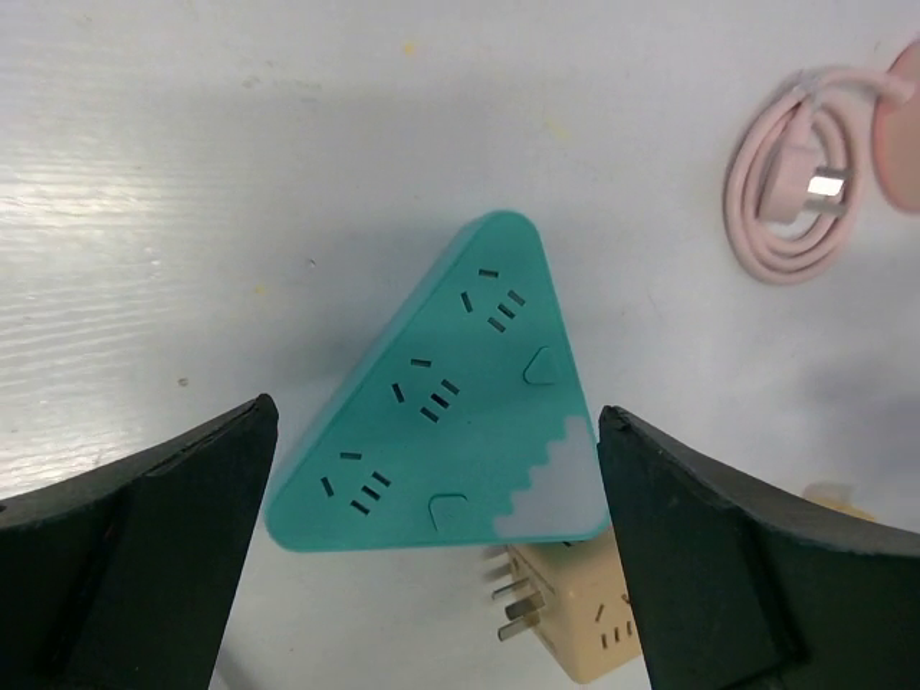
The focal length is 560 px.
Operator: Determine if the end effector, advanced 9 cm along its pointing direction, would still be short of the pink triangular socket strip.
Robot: yes
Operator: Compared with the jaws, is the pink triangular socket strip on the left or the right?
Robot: right
